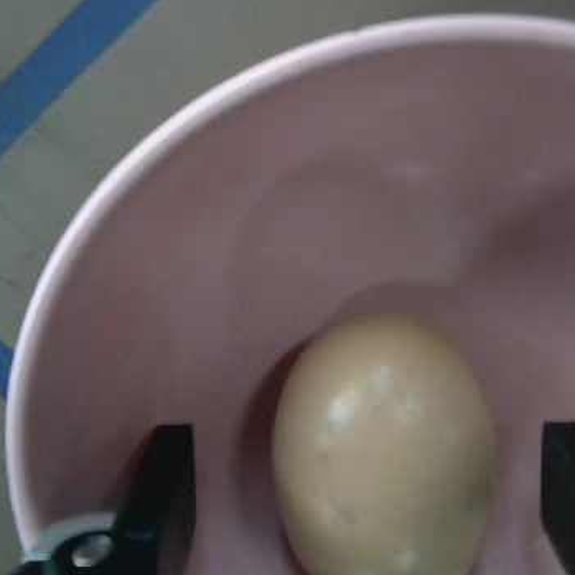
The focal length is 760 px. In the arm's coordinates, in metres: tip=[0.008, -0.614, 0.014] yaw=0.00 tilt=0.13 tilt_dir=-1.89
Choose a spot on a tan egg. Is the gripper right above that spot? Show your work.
Tan egg: at (384, 445)
Where the gripper would land: (364, 457)
Gap right in the image ≈ 0.002 m
Gap up in the image ≈ 0.018 m
Image right, in the arm's axes = (cos(yaw), sin(yaw)) = (cos(0.00), sin(0.00)) = (1.000, 0.000)
Image up, in the arm's axes = (-sin(yaw), cos(yaw)) = (0.000, 1.000)
Move = gap right * image right + gap up * image up = 0.002 * (1.000, 0.000) + 0.018 * (0.000, 1.000) = (0.002, 0.018) m
Goal = tip + move = (0.008, -0.614) + (0.002, 0.018) = (0.010, -0.596) m
Length of the move = sqrt(0.002^2 + 0.018^2) = 0.018 m
Lined up (within 0.02 m)? 0.018 < 0.02, so yes
